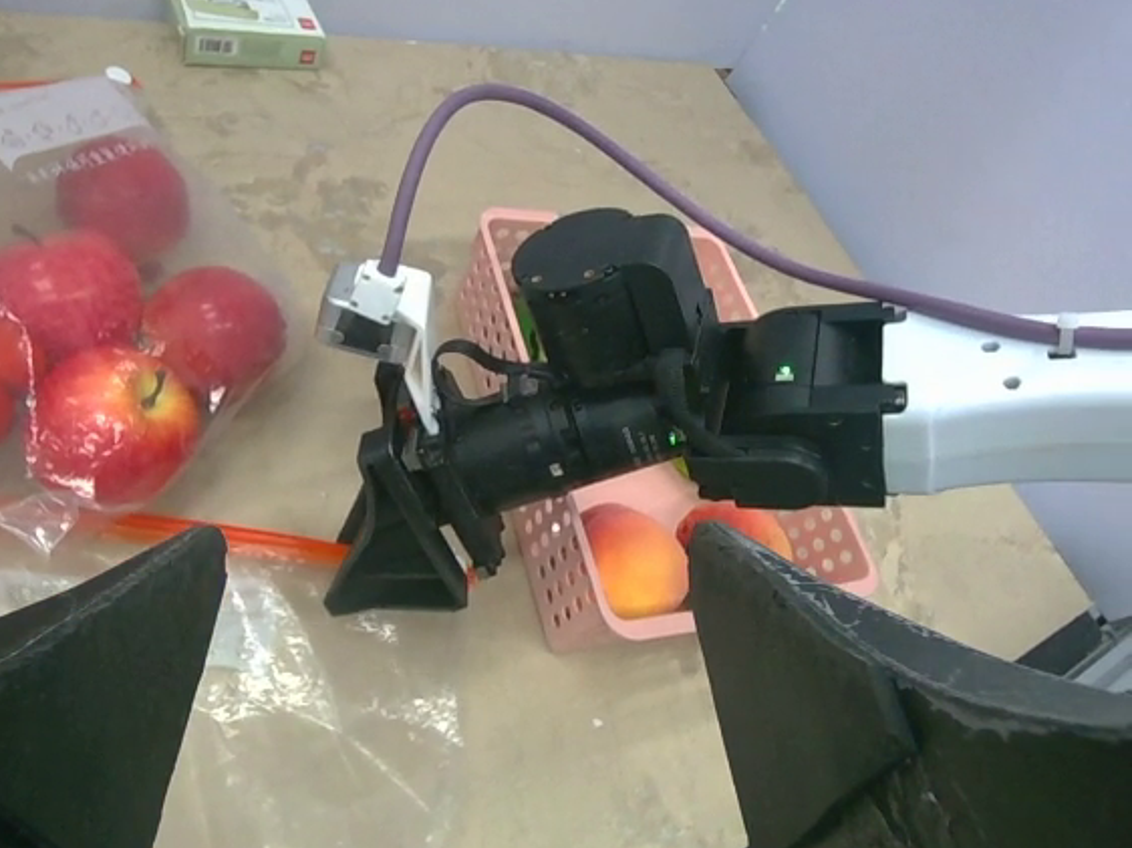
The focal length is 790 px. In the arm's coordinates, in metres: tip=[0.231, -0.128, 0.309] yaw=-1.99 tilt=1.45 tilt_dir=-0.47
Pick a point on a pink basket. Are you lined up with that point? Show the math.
Pink basket: pixel (824, 538)
Spot straight below the gripper: (244, 782)
Offset right in the picture ≈ 0.345 m
Offset up in the picture ≈ 0.158 m
Picture right, in the arm's axes = (cos(yaw), sin(yaw)) = (cos(-1.99), sin(-1.99)) = (-0.407, -0.913)
Picture up, in the arm's axes = (-sin(yaw), cos(yaw)) = (0.913, -0.407)
Move = offset right × picture right + offset up × picture up = 0.345 × (-0.407, -0.913) + 0.158 × (0.913, -0.407) = (0.004, -0.379) m
Goal = tip + move = (0.231, -0.128) + (0.004, -0.379) = (0.235, -0.507) m
Distance to move = √(0.004² + (-0.379)²) = 0.379 m
Lined up (within 0.02 m)? 0.379 ≥ 0.02, so no
